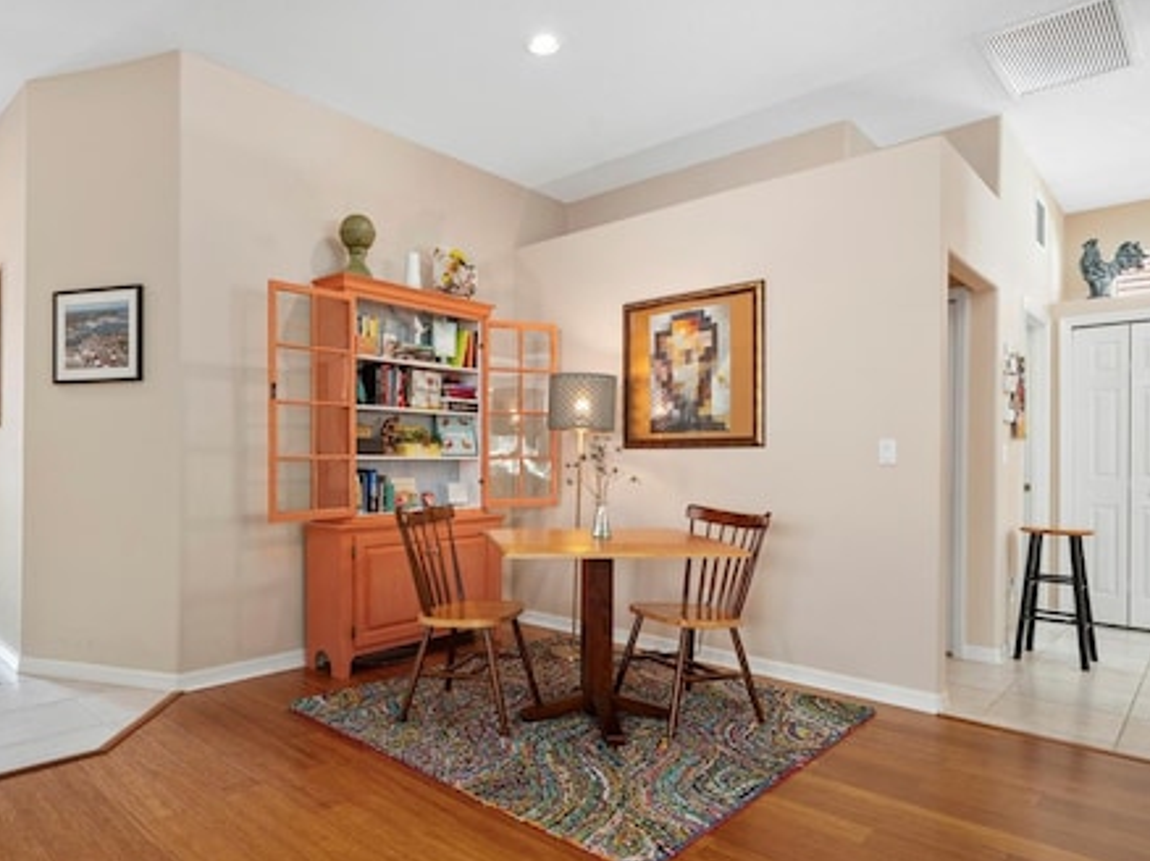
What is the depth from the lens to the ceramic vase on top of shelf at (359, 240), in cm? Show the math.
Edge pixels: (361, 213), (351, 273)
Real span across the line of sight ≈ 32.5 cm
Span in pixels = sqrt((361 - 351)^2 + (273 - 213)^2) = 61 px
Focal length ≈ 740 px
Distance = focal length * real span / span in pixels = 740 * 32.5 / 61 = 394.3 cm
